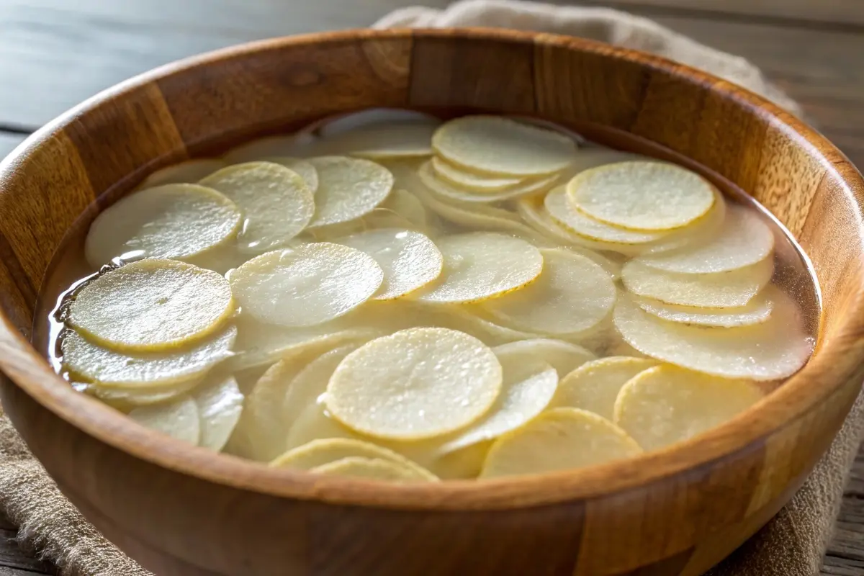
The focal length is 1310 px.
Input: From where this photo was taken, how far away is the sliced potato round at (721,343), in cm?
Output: Estimated at 40.4 cm.
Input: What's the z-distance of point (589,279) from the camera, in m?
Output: It's roughly 0.428 m from the lens.
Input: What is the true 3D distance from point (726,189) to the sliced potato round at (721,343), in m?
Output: Roughly 0.092 m in a straight line.
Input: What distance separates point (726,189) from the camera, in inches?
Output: Somewhere near 18.8 in.
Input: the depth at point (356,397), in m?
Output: I'd estimate 0.373 m.
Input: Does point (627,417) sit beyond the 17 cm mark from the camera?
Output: Yep.
